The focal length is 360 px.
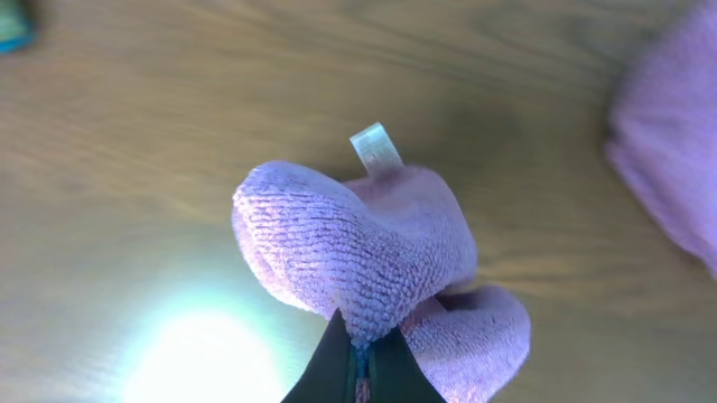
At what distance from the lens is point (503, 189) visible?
35.1 cm

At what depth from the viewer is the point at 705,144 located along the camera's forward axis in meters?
0.327

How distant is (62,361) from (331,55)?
398 millimetres

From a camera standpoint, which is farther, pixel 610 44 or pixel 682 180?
pixel 610 44

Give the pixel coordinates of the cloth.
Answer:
(359, 263)

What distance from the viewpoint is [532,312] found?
33.8cm

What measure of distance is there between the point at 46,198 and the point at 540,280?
0.493m

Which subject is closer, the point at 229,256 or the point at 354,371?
the point at 354,371

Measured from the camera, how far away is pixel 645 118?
1.089 ft

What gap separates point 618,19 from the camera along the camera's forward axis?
36.7cm

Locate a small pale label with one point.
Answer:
(376, 150)

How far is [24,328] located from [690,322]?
631 mm

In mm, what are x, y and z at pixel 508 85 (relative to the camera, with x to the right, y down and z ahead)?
(153, -114, 362)

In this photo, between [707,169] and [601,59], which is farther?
[601,59]

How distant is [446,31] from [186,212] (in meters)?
0.319

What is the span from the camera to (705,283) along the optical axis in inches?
13.19

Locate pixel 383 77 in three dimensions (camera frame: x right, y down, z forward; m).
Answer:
(0.029, -0.123, 0.367)

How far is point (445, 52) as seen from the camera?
368 millimetres

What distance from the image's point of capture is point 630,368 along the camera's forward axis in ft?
1.081
